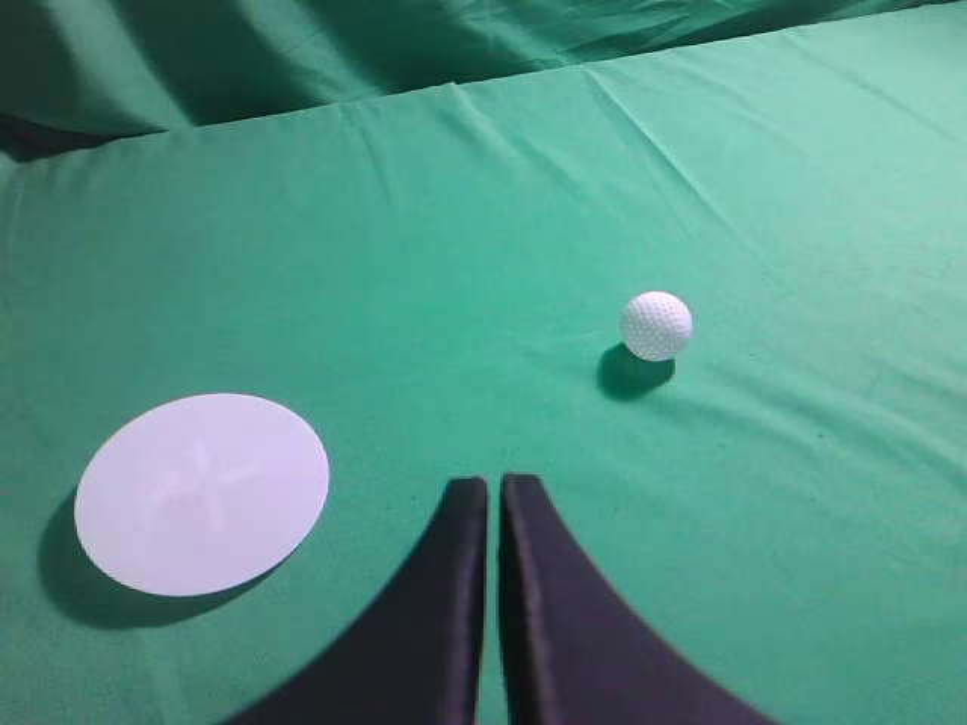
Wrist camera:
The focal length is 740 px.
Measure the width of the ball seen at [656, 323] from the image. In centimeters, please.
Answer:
roughly 3.8cm
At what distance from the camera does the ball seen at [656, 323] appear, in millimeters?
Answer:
roughly 409mm
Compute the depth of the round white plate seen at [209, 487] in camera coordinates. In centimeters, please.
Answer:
roughly 37.3cm
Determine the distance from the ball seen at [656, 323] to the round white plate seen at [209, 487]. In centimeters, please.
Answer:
roughly 24.9cm
